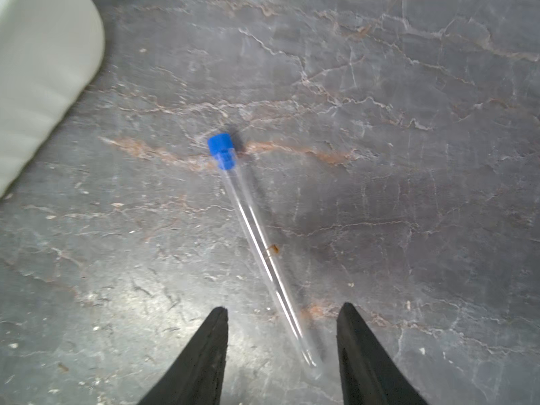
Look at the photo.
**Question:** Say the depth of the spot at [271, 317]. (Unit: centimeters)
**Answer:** 16

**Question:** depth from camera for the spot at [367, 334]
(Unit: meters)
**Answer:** 0.07

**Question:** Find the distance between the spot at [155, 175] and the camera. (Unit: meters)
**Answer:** 0.16

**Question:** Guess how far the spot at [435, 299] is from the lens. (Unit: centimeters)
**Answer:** 15

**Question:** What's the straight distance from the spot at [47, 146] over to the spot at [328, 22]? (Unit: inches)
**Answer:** 9

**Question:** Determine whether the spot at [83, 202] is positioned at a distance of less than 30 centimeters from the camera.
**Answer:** yep

